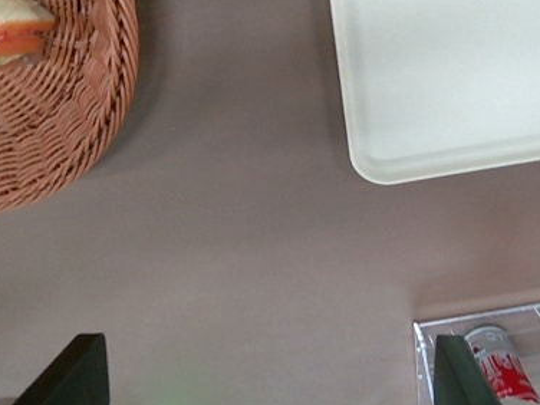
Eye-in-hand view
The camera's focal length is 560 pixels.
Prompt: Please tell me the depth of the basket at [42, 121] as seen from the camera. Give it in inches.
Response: 16.8 inches.

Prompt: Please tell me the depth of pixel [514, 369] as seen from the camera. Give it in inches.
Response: 20.4 inches.

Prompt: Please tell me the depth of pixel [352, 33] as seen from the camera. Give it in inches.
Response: 15.7 inches.

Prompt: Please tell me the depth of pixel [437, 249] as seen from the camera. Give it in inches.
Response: 20.2 inches.

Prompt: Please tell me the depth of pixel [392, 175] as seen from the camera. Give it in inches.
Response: 18.2 inches.

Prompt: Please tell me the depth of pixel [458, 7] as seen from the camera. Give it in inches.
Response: 15.2 inches.

